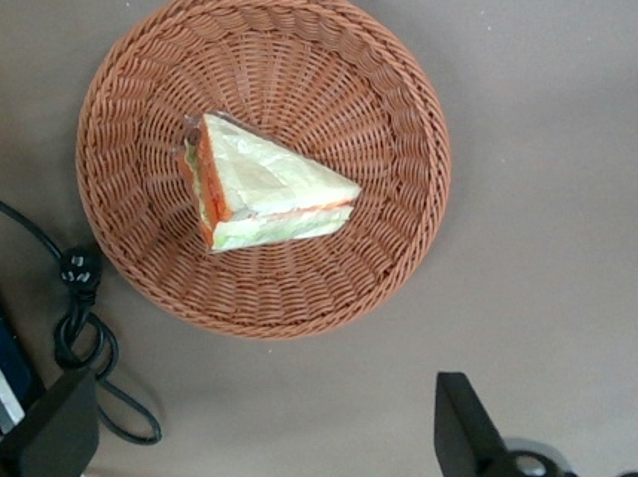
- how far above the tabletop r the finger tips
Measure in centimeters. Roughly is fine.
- To bring its tips level with the tabletop, the hand must descend 35 cm.
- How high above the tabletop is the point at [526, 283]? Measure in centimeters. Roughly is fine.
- Relative to the tabletop, the height of the point at [526, 283] is 0 cm.
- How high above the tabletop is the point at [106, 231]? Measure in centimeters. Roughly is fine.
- Relative to the tabletop, the height of the point at [106, 231] is 5 cm.
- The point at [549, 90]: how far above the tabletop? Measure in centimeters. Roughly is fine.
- Relative to the tabletop, the height of the point at [549, 90] is 0 cm.
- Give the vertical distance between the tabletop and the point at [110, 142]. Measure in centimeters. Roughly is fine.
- Relative to the tabletop, the height of the point at [110, 142] is 4 cm.
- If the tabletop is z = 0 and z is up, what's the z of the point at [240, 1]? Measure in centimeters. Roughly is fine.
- Relative to the tabletop, the height of the point at [240, 1] is 6 cm.
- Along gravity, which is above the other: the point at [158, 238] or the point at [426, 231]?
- Of the point at [158, 238] and the point at [426, 231], the point at [426, 231] is higher.
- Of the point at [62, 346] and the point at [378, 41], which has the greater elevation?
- The one that's higher is the point at [378, 41].
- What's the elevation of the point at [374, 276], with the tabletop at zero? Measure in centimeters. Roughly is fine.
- Measured up from the tabletop, the point at [374, 276] is at 4 cm.
